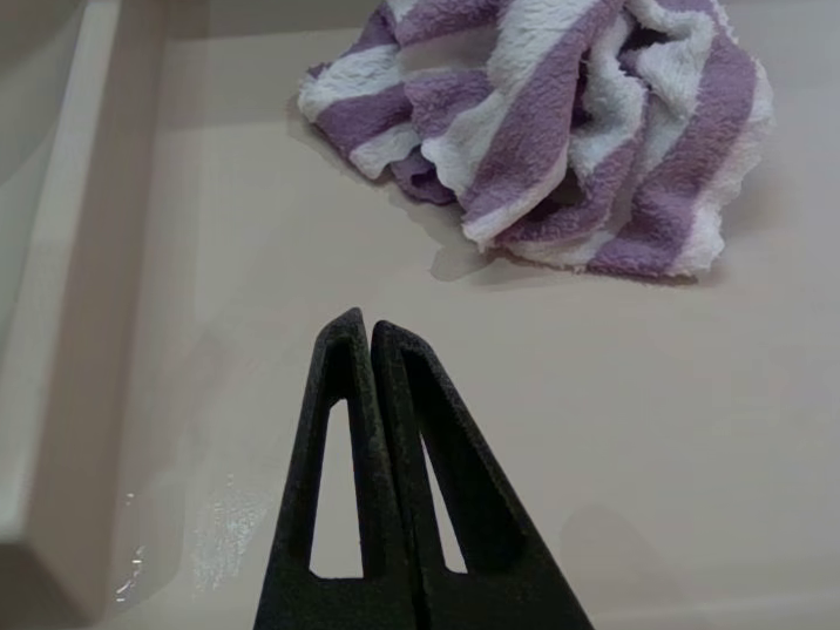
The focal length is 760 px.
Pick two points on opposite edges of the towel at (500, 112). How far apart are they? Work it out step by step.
Physical span: about 17.2 cm
Edges: (300, 112), (772, 112)
Span in pixels = 772 - 300 = 472 px
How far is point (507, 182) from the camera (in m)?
0.251
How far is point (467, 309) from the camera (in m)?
0.267
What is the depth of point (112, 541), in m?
0.229
